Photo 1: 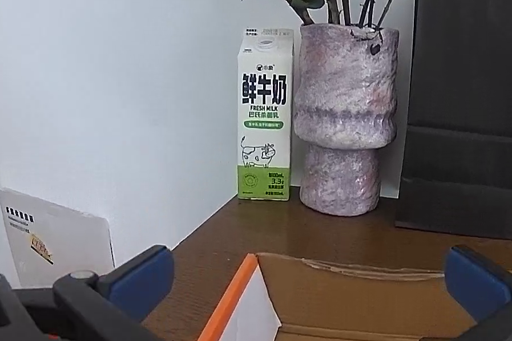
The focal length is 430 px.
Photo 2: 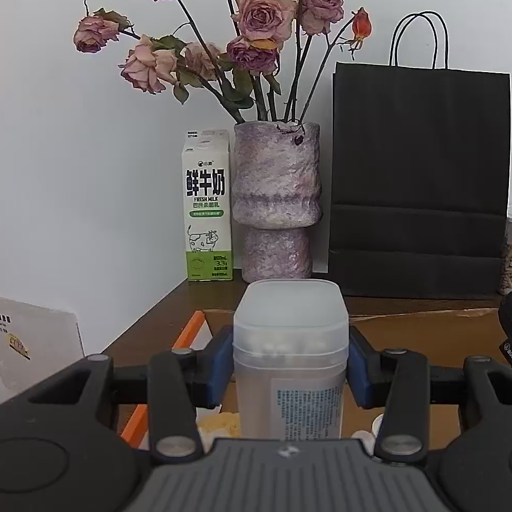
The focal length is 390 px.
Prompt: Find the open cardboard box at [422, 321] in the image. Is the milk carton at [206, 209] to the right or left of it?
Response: left

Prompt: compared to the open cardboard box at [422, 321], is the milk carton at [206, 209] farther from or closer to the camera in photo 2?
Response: farther

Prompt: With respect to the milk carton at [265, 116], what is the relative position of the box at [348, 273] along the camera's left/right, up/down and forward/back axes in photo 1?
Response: right 8.7 cm, then down 13.1 cm, then back 26.3 cm

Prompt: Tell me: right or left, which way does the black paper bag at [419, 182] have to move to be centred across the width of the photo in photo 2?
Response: left

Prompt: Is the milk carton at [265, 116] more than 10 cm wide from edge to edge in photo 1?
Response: no

